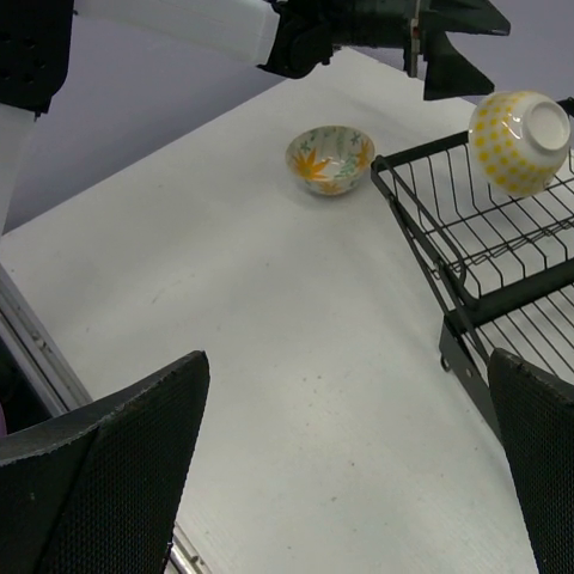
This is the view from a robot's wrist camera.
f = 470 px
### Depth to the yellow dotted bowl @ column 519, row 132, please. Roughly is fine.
It's about 472 millimetres away.

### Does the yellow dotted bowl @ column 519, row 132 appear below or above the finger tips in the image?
In the image, the yellow dotted bowl @ column 519, row 132 is above the finger tips.

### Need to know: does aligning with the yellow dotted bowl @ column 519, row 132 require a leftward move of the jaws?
No.

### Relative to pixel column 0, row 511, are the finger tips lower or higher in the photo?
The finger tips are higher in the photo.

